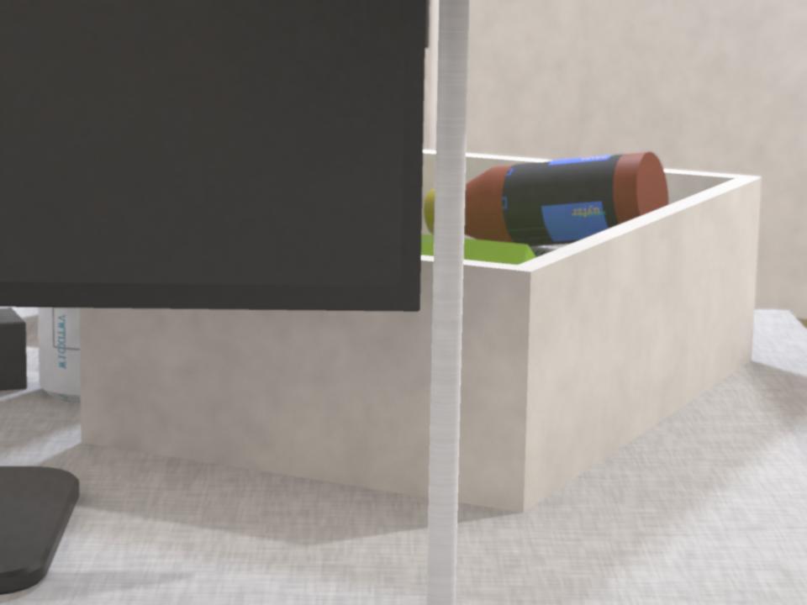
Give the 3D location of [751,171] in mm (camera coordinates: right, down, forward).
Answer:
(781, -294, 4696)

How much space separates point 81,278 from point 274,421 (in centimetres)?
17.0

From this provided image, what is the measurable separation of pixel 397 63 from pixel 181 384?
0.827 feet

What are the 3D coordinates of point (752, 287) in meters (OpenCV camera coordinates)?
(0.224, -0.009, 1.341)

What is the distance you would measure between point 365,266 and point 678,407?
0.342 meters

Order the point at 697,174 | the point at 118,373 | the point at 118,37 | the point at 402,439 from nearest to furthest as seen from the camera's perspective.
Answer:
the point at 118,37
the point at 402,439
the point at 118,373
the point at 697,174

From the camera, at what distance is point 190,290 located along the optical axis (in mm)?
947

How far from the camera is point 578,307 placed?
1.061 meters

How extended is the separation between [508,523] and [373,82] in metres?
0.226

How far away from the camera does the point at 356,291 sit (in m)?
0.950

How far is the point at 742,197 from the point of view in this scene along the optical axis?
1.300 meters

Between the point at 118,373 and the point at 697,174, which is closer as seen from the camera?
the point at 118,373

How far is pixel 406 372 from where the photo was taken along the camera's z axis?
103.7 centimetres

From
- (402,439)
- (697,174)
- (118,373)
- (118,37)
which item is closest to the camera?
(118,37)

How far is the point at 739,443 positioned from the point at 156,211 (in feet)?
1.266

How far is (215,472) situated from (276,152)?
21.6 cm

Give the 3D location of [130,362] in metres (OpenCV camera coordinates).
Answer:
(-0.145, 0.032, 1.110)

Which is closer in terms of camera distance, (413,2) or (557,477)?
(413,2)

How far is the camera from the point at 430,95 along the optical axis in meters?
3.234

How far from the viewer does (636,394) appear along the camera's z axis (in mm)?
1157

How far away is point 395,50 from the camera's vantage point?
92.8 cm

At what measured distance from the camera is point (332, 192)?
940 millimetres
